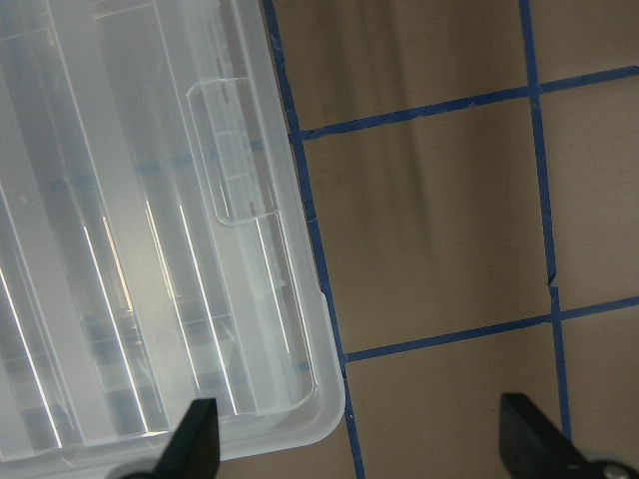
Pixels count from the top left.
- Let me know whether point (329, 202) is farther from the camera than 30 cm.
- yes
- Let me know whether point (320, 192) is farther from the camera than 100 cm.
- no
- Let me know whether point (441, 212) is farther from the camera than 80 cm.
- no
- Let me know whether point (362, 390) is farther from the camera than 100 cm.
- no
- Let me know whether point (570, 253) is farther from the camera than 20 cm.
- yes
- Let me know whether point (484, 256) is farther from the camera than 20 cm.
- yes
